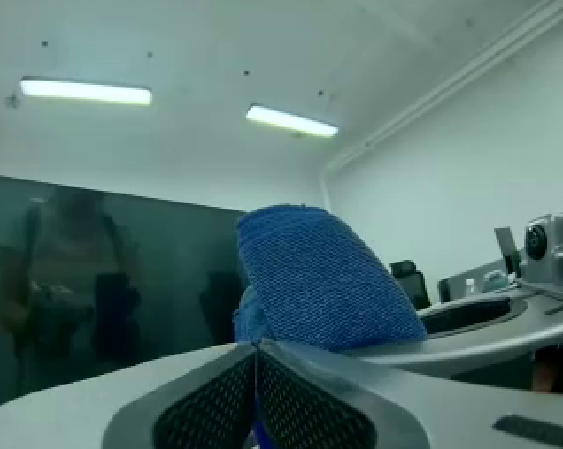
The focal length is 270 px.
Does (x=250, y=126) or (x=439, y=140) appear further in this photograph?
(x=250, y=126)

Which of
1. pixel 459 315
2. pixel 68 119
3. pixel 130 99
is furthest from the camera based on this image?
pixel 68 119

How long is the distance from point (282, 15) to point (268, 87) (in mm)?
965

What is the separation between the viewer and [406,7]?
210.8 cm

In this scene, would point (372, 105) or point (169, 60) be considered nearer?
point (169, 60)

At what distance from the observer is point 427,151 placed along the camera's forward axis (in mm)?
3156

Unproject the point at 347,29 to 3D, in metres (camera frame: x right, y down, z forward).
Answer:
(0.721, -1.969, 2.335)

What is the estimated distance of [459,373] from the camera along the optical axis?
0.075 m

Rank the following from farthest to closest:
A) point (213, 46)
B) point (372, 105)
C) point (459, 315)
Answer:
point (372, 105)
point (213, 46)
point (459, 315)

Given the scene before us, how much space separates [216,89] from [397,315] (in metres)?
3.284

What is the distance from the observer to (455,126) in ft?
9.272

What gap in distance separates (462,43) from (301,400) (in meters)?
3.970

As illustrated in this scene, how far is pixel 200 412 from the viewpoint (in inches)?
2.93

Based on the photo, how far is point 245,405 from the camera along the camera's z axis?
0.318 feet

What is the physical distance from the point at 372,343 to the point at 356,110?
160.49 inches

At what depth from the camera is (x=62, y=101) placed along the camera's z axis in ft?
7.679

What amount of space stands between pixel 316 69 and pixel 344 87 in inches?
20.84

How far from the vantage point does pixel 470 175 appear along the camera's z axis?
2.741 metres

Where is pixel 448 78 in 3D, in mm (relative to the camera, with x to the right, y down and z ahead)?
(1797, -1499, 2407)

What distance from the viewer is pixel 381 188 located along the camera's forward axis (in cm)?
377.0

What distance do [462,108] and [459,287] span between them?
275.1cm

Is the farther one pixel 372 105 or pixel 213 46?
pixel 372 105

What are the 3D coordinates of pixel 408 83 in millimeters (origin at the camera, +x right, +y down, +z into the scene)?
(1730, -1849, 3205)
